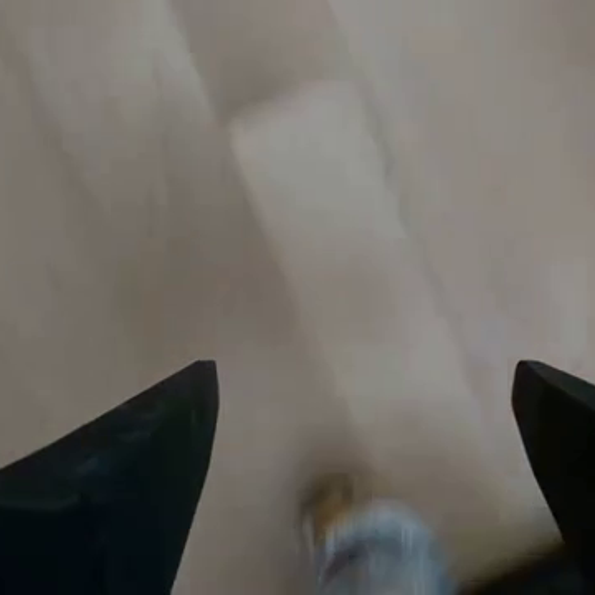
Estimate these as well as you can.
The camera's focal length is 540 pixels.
Query: At what distance from the camera does the tiny brown-topped jar appear?
Result: 183 millimeters
Query: How far should the fingers shift up or down, in the wrist frame, to be in line with the tiny brown-topped jar?
Result: 89 millimeters down
